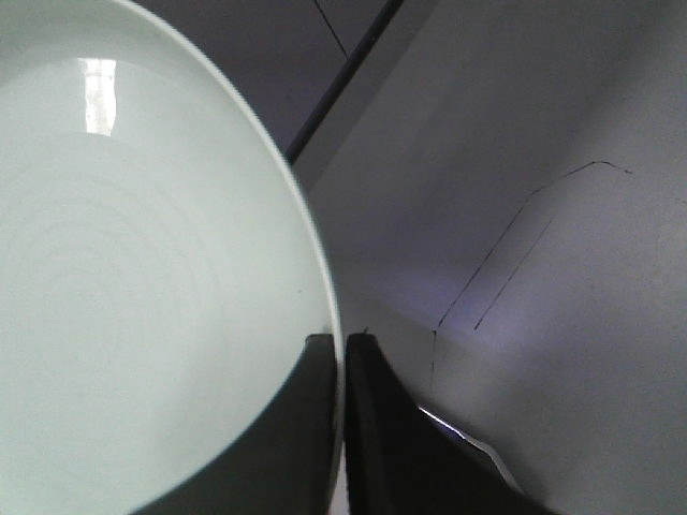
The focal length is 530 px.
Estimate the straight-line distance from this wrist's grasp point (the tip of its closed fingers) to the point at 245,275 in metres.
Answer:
0.04

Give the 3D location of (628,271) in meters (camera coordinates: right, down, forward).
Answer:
(0.546, 0.058, 1.019)

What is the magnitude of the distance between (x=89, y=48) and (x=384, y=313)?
41.39 inches

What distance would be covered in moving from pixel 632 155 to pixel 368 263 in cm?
57.5

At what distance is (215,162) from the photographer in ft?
0.45

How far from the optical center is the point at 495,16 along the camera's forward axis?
3.986 feet

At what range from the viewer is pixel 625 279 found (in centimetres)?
101.9

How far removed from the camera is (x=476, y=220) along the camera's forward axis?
112.8 centimetres

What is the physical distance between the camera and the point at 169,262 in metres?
0.14

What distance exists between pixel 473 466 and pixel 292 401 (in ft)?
0.10

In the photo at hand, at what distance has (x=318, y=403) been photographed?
0.09 m

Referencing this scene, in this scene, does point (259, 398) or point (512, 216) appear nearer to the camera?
point (259, 398)

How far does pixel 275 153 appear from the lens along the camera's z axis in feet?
0.42

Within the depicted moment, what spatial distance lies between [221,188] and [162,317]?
38 millimetres

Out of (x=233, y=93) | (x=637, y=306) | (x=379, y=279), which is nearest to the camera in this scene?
(x=233, y=93)

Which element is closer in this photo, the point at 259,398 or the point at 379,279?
the point at 259,398

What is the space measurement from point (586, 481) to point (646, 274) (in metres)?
0.40

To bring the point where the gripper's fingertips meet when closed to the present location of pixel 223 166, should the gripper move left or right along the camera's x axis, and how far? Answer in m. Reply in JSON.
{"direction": "left", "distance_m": 0.031}

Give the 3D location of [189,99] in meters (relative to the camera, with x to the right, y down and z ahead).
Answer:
(-0.040, -0.037, 0.138)

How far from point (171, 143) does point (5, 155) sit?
5.1cm

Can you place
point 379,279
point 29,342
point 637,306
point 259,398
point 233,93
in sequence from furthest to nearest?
point 379,279
point 637,306
point 29,342
point 233,93
point 259,398

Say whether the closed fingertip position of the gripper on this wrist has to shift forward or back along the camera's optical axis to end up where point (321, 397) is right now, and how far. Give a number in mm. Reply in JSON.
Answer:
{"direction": "back", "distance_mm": 33}

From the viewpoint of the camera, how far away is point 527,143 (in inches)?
44.33

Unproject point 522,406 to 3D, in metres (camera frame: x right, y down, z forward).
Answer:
(0.348, 0.319, 1.033)

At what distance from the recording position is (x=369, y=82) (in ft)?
4.11

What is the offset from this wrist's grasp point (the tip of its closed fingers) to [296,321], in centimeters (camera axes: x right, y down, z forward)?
(-1.1, -1.1, 0.5)

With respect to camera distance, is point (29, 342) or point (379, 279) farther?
point (379, 279)
